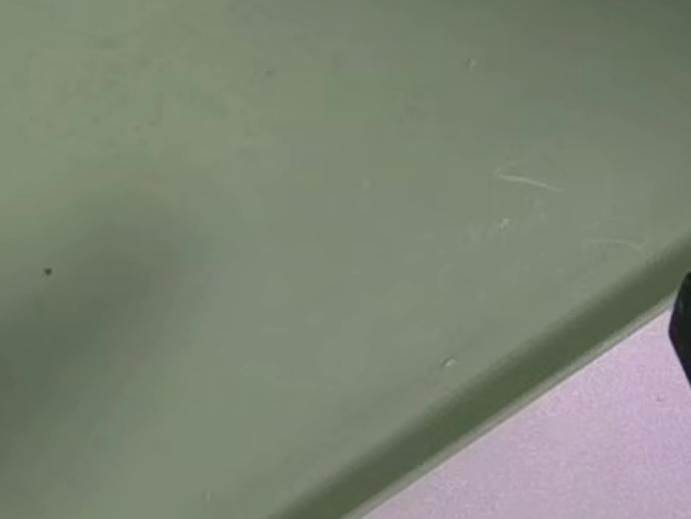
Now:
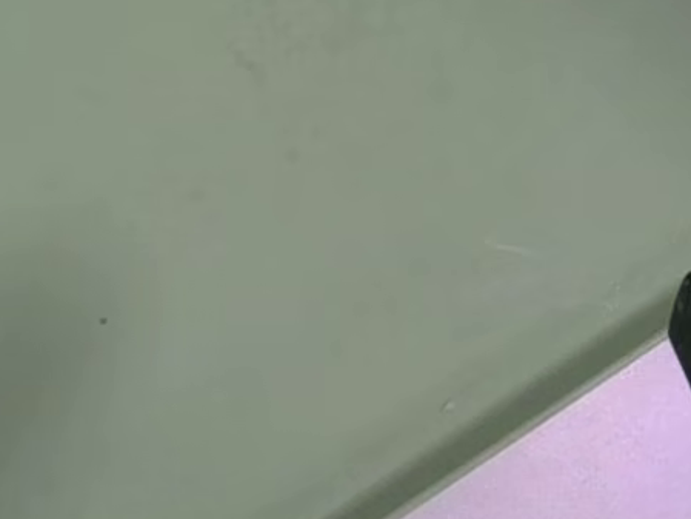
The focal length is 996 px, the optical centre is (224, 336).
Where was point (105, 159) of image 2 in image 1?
[47, 82]
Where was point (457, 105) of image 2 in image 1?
[464, 15]
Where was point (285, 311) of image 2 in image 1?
[262, 261]
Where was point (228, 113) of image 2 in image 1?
[193, 25]
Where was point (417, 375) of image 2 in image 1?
[413, 331]
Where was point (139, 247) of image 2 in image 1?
[90, 187]
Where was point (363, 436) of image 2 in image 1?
[352, 402]
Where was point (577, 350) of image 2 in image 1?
[594, 300]
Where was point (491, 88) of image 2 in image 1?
out of view
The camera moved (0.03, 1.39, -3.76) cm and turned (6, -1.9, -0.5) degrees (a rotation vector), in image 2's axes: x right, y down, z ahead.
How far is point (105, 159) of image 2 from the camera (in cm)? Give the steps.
Same point in image 1: (47, 82)
Lens distortion: small
With the camera's turn undone = (47, 82) rotated by (-6, 1.9, 0.5) degrees = (86, 190)
Shift in y = 190 - 159 = 31 px
Pixels from centre = 190 - 336 = -146 px
Depth = (focal length * move down - pixels from centre * move ahead) / shift = (996 * 1.39 - (-146) * (-3.76)) / 31 = (1384.44 - 548.96) / 31 = 835.48 / 31 = 27.0 cm
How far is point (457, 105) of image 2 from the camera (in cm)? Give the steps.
Same point in image 1: (464, 15)
Lens distortion: small
With the camera's turn undone = (464, 15) rotated by (-6, 1.9, 0.5) degrees = (494, 127)
Shift in x = 494 - 457 = 37 px
Pixels from centre = 494 - 224 = 270 px
Depth = (focal length * move right - pixels from centre * move ahead) / shift = (996 * 0.03 - 270 * (-3.76)) / 37 = (29.88 - (-1015.2)) / 37 = 1045.08 / 37 = 28.2 cm
